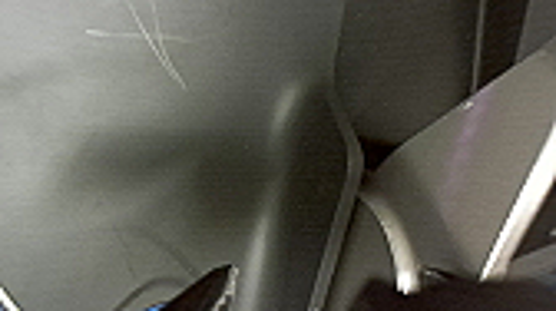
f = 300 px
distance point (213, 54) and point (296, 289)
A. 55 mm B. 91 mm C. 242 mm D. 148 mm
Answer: D
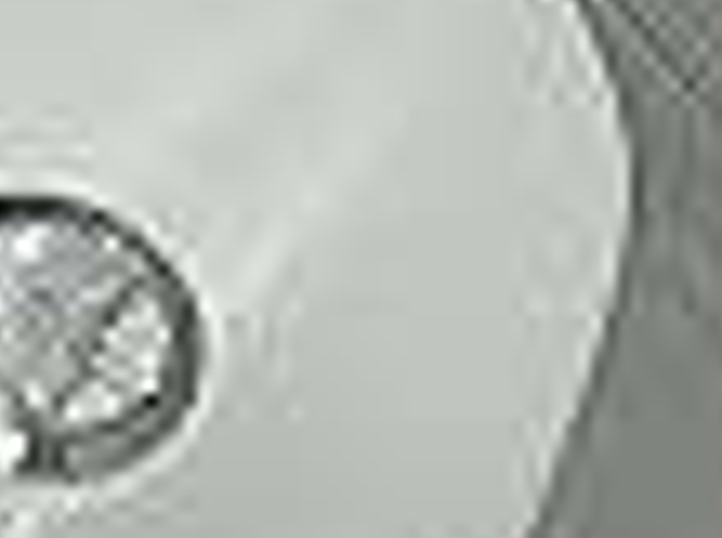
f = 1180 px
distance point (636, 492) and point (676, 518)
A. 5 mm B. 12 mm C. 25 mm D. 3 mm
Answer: C
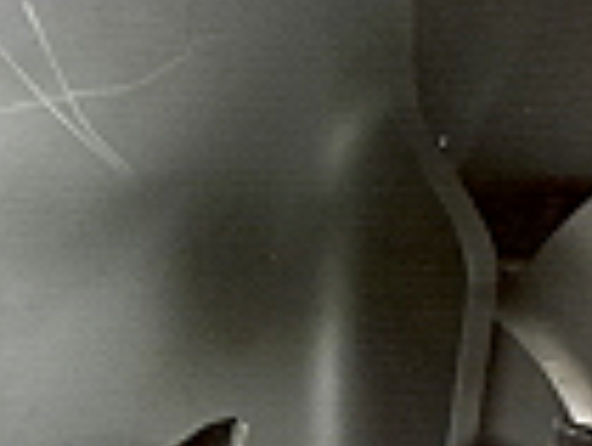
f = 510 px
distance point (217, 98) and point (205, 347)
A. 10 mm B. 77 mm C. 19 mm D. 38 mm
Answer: B
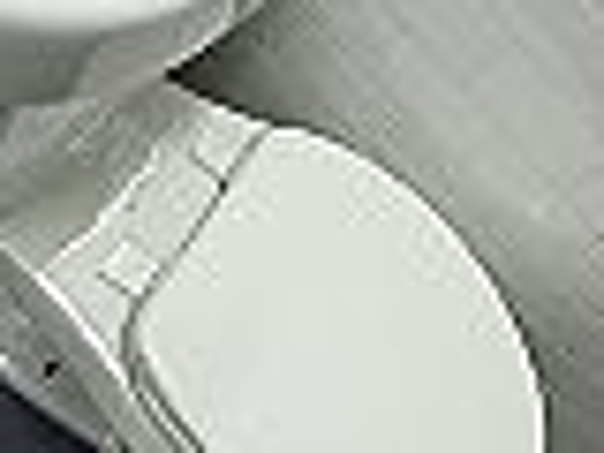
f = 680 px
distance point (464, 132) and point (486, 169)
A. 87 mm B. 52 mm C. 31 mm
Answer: B
